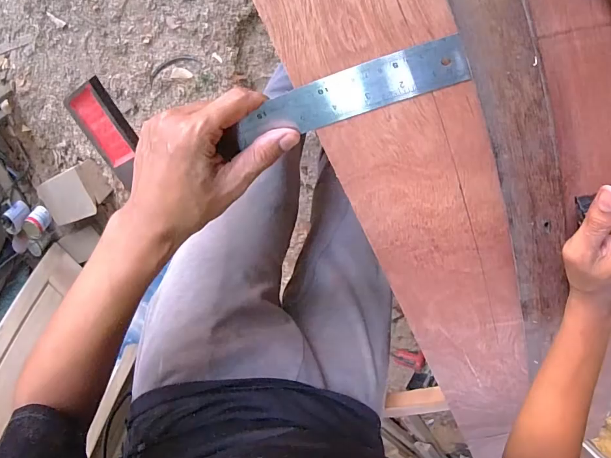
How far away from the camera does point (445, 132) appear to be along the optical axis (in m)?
0.272

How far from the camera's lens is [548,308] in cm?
33.9

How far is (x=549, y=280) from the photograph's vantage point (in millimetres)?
317

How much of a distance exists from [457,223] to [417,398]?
36.3cm

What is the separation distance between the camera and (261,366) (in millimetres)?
453

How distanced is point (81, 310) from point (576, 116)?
16.15 inches

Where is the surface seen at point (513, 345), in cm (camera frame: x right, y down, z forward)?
(23.7, 14.0, 40.6)

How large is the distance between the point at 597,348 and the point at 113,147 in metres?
0.465

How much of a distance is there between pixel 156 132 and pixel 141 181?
0.132ft

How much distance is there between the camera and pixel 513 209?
287 millimetres

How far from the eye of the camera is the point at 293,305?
0.622 meters

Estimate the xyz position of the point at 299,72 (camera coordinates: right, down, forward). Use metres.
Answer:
(-0.006, -0.108, 0.263)

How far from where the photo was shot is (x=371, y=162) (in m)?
0.298

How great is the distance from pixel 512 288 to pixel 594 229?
134mm

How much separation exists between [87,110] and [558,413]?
19.92 inches

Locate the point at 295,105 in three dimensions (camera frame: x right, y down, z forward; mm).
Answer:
(-8, -88, 277)

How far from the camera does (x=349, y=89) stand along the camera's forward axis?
26.2cm

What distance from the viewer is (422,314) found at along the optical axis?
39.6cm
